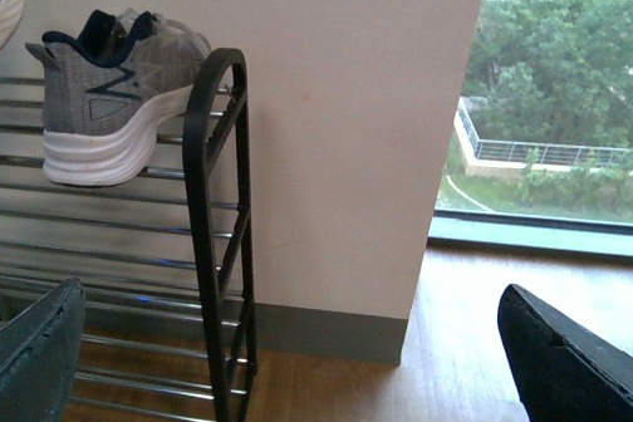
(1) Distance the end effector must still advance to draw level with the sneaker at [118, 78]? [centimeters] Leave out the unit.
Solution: 29.5
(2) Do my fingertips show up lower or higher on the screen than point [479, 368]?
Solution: higher
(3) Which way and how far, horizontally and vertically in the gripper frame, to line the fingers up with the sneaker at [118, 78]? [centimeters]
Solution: left 11.1, down 5.2
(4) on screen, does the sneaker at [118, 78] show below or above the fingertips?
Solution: above
